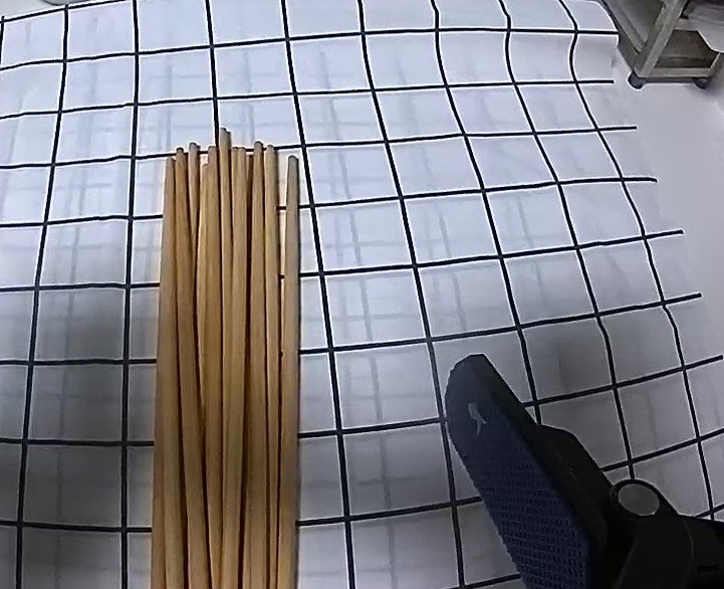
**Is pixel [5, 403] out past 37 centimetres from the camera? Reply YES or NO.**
NO.

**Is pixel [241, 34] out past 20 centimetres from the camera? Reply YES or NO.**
YES.

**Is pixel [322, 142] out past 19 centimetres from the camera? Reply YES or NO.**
YES.

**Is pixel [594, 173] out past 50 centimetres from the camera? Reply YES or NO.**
NO.

